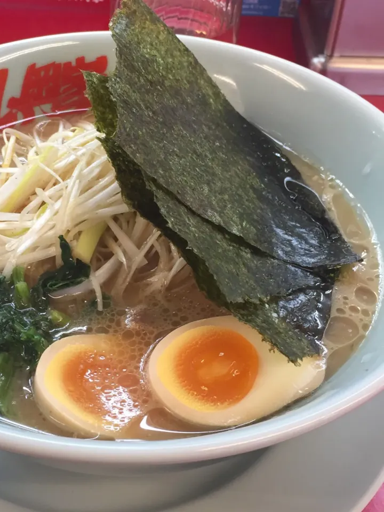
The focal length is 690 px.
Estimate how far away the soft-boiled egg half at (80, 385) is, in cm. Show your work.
Edges: (33, 384), (139, 384)
Real size ≈ 3.5 cm
Size in pixels = 139 − 33 = 106 px
Depth = focal length × real size ÷ size in pixels = 690 × 3.5 ÷ 106 = 22.8 cm
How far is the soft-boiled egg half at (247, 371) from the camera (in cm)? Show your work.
Edges: (147, 370), (325, 370)
Real size ≈ 5.7 cm
Size in pixels = 325 − 147 = 178 px
Depth = focal length × real size ÷ size in pixels = 690 × 5.7 ÷ 178 = 22.1 cm
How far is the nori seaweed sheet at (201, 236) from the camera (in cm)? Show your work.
Edges: (84, 73), (319, 353)
Real size ≈ 11.6 cm
Size in pixels = √((319 − 84)² + (353 − 73)²) = 366 px
Depth = focal length × real size ÷ size in pixels = 690 × 11.6 ÷ 366 = 21.9 cm
